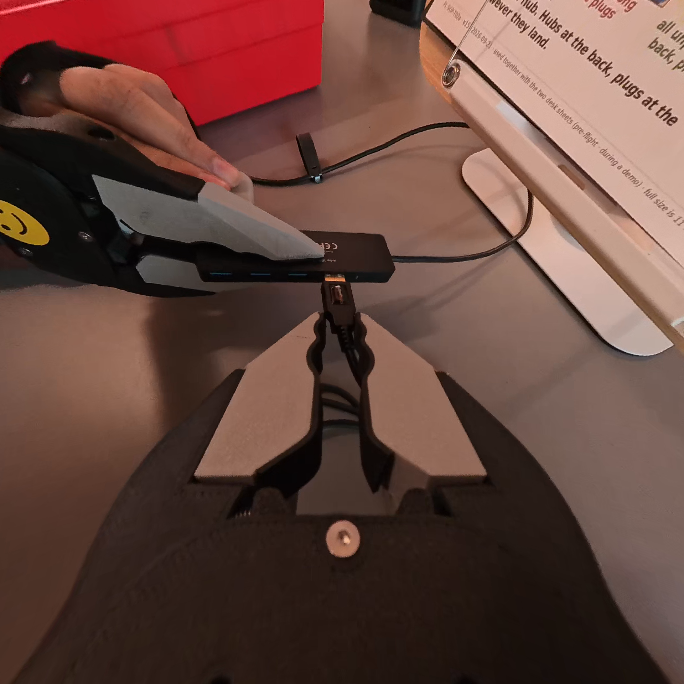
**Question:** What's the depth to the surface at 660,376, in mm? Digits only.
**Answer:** 205

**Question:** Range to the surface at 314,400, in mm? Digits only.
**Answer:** 84

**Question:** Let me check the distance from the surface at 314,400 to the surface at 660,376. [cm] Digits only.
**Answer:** 26.5

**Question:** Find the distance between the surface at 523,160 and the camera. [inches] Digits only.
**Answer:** 6.1

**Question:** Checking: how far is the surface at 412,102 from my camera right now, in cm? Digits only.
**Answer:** 31.3

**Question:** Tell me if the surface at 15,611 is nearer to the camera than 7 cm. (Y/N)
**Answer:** N

